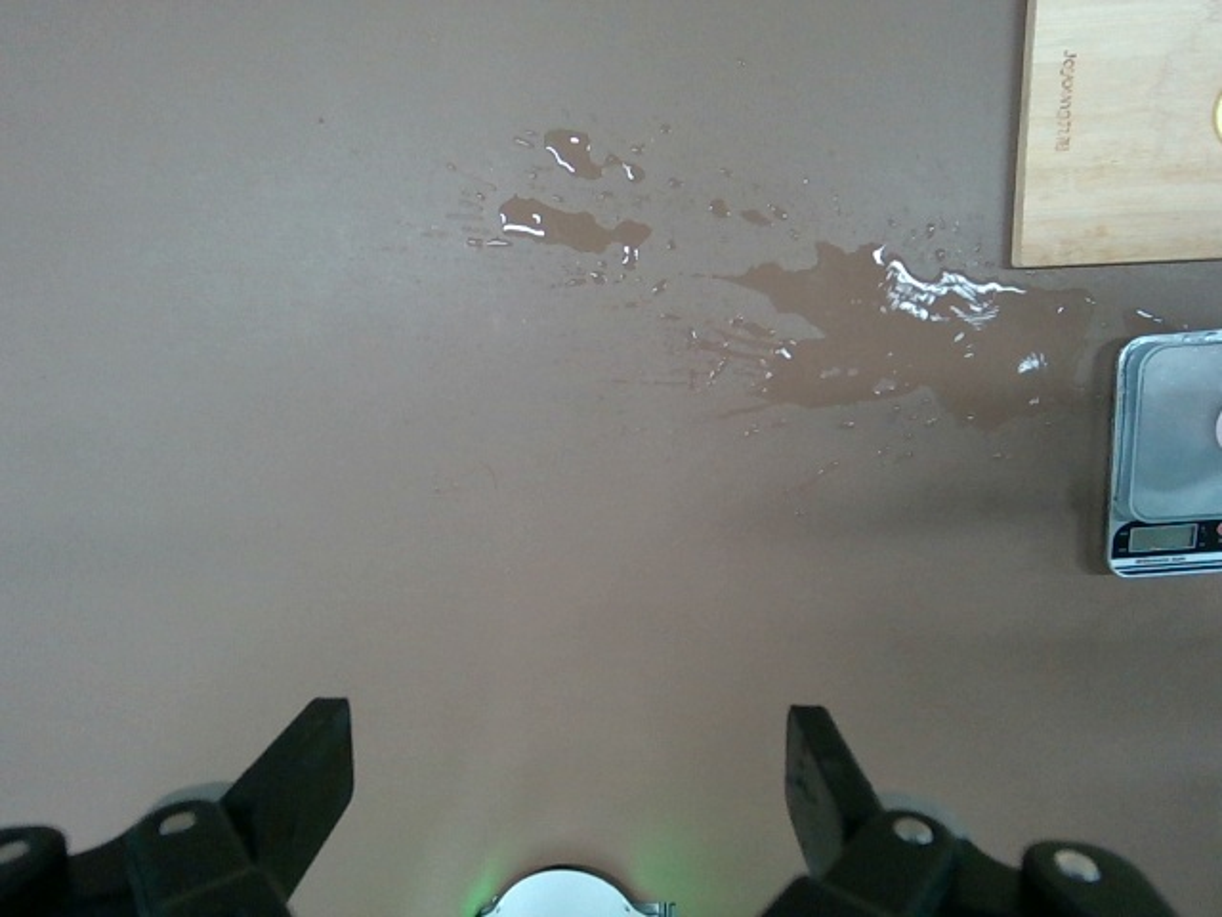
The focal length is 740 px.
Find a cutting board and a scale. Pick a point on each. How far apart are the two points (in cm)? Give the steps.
Cutting board: pixel (1117, 182), depth ~ 56.7 cm
Scale: pixel (1165, 507), depth ~ 59.5 cm
Offset across the image ~ 25.9 cm
Depth offset = 59.5 - 56.7 = 2.8 cm
Distance = sqrt(offset across the image**2 + depth offset**2) = sqrt(25.9**2 + 2.8**2) = 26.1 cm
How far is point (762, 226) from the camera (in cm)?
59.0
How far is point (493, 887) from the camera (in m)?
0.727
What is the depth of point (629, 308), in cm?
60.6
